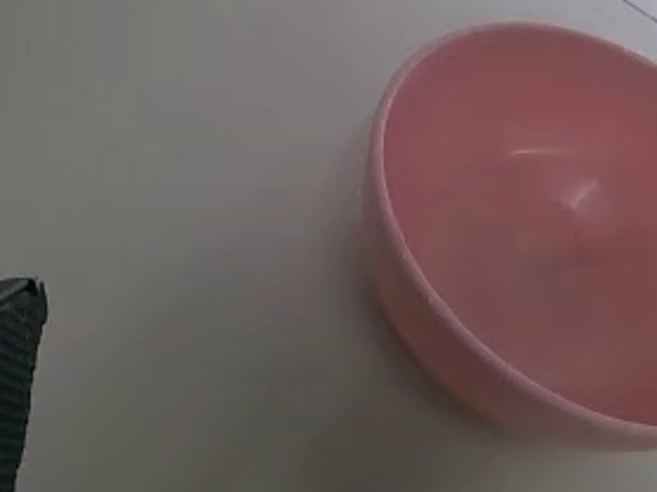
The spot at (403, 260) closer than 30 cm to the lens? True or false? true
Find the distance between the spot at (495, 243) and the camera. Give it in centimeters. 28.9
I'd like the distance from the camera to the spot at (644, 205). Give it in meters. 0.301
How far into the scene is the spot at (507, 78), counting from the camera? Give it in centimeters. 29.2
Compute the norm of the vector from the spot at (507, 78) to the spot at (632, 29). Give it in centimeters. 13.6
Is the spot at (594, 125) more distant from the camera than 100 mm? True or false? true
